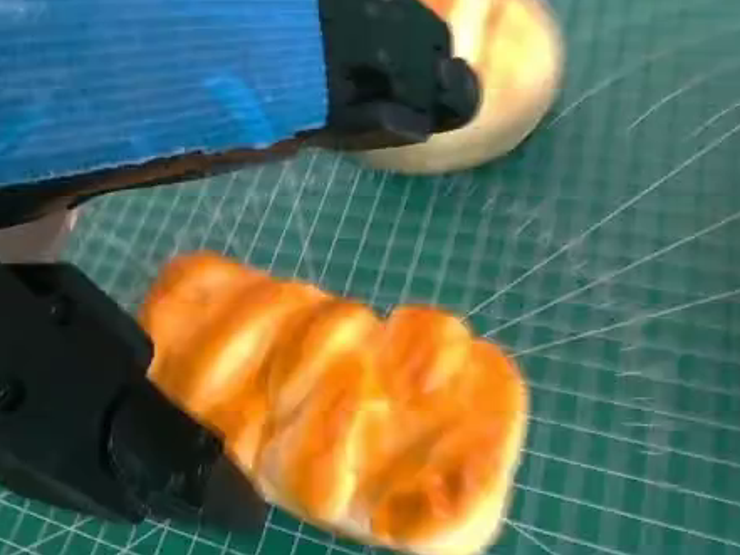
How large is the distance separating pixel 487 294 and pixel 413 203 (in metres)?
0.043

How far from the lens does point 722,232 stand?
0.207 m

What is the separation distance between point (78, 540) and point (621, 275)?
0.596 feet

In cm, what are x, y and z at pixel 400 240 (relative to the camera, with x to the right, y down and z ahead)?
(1.0, -1.3, 22.4)

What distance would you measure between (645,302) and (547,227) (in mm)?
37

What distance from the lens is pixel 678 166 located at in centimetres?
22.0

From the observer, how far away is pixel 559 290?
0.676ft

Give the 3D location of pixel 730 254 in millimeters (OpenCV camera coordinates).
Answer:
(107, -7, 203)

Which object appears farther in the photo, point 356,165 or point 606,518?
point 356,165

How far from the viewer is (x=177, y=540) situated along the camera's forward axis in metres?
0.188

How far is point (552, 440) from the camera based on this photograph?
185 millimetres

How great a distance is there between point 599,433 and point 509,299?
4.6 cm

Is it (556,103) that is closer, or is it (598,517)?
(598,517)

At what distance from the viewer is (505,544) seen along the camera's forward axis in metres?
0.175

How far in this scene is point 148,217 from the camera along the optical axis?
0.809 ft

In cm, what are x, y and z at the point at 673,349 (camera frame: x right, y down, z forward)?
(8.5, 2.0, 19.2)

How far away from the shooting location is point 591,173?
224 millimetres

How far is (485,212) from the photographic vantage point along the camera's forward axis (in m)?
0.224

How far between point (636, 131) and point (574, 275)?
61 mm

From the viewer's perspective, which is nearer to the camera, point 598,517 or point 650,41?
point 598,517

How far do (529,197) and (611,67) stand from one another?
0.211ft
